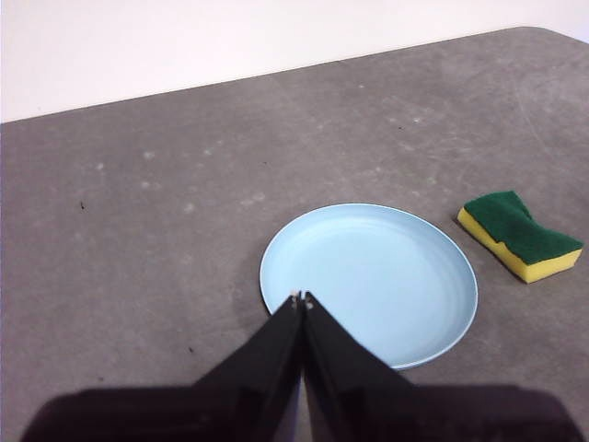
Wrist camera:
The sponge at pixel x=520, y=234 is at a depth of 43.4 cm.
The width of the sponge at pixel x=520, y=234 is 5.9 cm.
